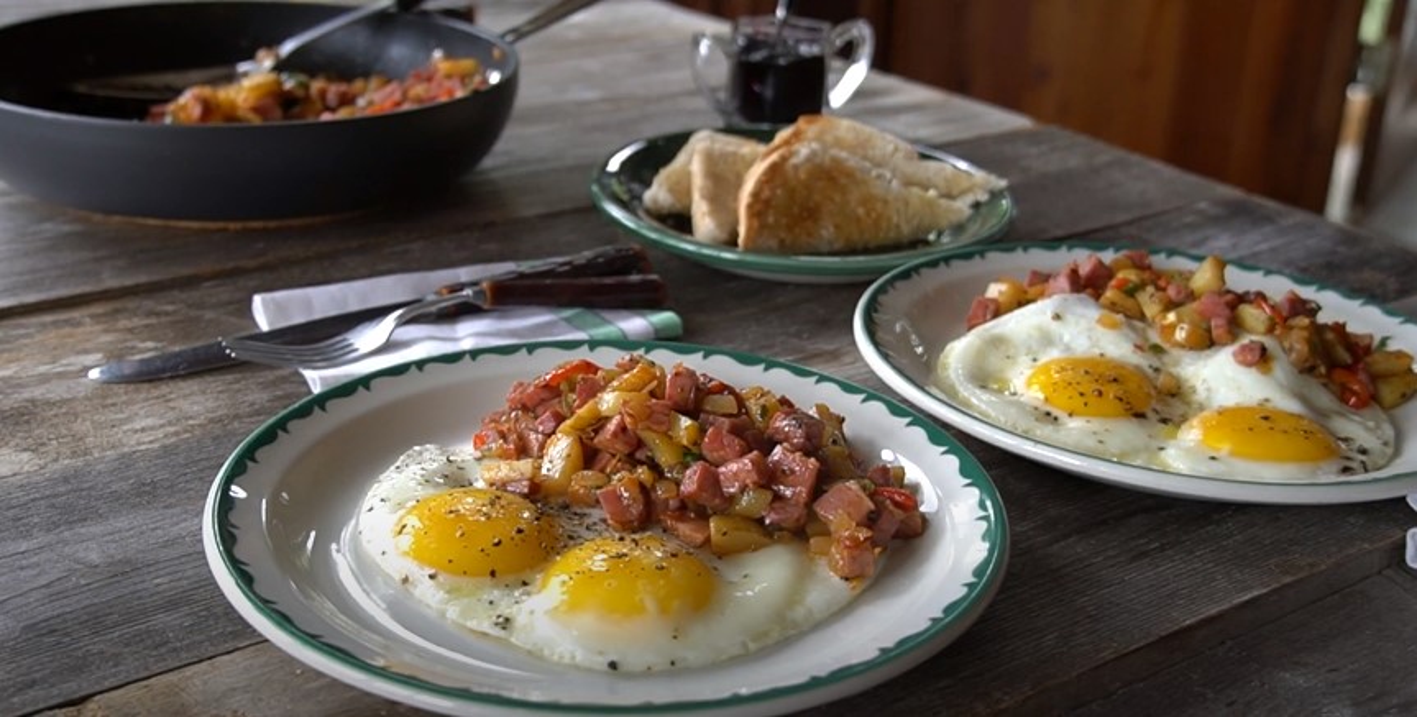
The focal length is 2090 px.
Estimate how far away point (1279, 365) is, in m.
0.758
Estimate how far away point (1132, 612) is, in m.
0.669
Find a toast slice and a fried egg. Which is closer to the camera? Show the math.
Toast slice: at (890, 156), depth ≈ 97.0 cm
Fried egg: at (578, 575), depth ≈ 63.7 cm
Compare the depths: 63.7 < 97.0
Closer to the camera: fried egg
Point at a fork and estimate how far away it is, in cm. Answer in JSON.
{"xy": [458, 304], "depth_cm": 83.7}
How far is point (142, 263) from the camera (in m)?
0.895
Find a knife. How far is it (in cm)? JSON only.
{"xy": [353, 319], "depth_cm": 81.4}
